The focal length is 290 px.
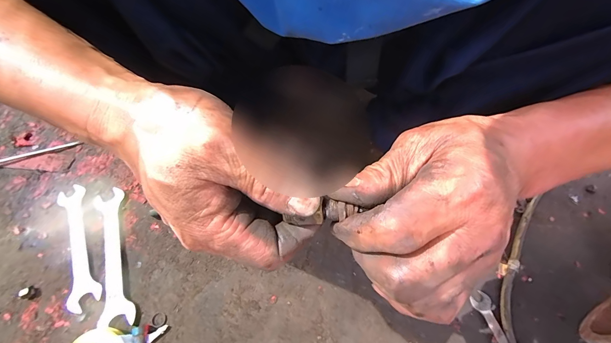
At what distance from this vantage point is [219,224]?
0.140 meters

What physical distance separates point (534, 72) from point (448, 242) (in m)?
0.149

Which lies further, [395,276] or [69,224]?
[69,224]

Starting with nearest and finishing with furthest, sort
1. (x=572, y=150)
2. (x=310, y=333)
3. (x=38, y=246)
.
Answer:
(x=572, y=150) → (x=310, y=333) → (x=38, y=246)

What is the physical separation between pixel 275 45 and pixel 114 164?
40.2cm

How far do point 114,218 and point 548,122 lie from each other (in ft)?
1.804

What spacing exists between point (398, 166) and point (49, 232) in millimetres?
552

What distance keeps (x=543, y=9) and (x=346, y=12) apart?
0.369 feet

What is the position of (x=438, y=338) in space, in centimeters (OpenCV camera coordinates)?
(18.0, 22.5, 39.5)

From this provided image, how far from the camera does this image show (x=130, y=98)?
5.72 inches

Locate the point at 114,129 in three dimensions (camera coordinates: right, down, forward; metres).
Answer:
(-0.095, -0.021, 0.147)

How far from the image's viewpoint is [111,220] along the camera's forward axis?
0.469 meters

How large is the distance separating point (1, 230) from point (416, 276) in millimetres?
625

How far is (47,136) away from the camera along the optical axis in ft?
1.840

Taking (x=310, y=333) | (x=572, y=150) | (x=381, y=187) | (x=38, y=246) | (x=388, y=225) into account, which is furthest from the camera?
(x=38, y=246)

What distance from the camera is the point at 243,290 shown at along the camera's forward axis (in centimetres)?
41.8

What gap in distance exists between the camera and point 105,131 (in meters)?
0.148

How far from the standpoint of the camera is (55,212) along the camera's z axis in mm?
478

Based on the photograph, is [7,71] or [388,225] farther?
[7,71]

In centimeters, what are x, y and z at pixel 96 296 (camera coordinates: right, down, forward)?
(-29.3, 17.6, 41.1)

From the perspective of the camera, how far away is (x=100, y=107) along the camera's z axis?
5.78 inches

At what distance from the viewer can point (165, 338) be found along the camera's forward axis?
0.388 m

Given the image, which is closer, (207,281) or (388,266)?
(388,266)
